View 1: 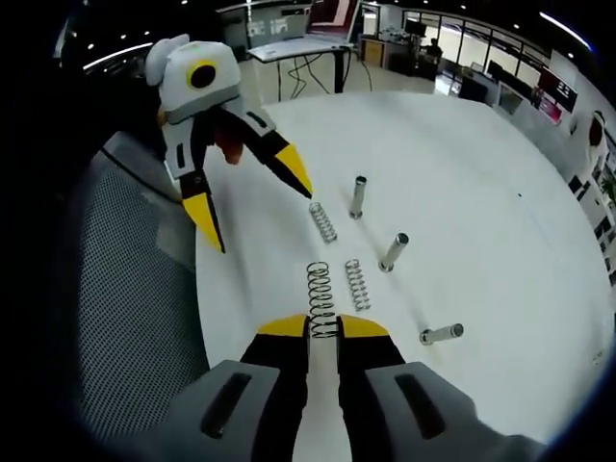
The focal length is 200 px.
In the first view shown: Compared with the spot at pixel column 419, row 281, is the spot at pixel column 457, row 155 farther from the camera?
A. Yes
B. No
A
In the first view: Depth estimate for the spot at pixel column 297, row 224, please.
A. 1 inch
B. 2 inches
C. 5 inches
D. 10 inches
D
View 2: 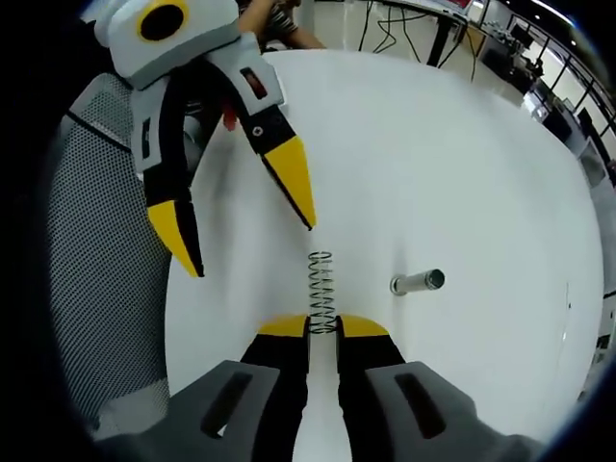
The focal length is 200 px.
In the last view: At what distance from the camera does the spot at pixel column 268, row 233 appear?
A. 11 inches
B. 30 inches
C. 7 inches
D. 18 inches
C
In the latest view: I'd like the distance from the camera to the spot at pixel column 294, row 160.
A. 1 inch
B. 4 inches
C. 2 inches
B
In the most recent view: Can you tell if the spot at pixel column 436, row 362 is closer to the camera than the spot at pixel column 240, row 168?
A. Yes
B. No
A
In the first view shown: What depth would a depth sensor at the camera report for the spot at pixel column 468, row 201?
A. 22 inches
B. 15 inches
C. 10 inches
C
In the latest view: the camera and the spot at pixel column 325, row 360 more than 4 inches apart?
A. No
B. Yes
B
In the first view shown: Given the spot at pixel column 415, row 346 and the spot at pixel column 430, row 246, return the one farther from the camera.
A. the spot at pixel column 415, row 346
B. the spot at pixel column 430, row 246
B
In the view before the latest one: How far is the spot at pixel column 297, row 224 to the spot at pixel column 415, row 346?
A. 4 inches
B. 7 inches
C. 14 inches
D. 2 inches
B
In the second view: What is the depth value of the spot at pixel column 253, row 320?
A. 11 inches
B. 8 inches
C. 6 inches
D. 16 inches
C
